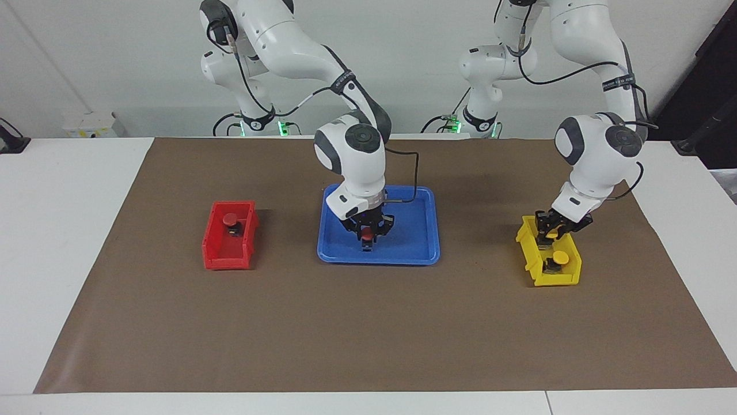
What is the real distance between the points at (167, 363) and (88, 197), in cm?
60.8
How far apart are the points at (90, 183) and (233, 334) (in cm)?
71.0
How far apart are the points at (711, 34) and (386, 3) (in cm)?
151.1
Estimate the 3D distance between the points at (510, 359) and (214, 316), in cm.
71.9
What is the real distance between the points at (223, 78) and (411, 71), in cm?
96.4
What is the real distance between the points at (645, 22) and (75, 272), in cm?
234.7
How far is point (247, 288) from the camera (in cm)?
91.7
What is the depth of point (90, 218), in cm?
102.6
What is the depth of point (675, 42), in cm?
167.5
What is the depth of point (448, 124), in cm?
144.6
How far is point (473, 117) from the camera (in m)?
1.302
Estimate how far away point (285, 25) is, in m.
0.713
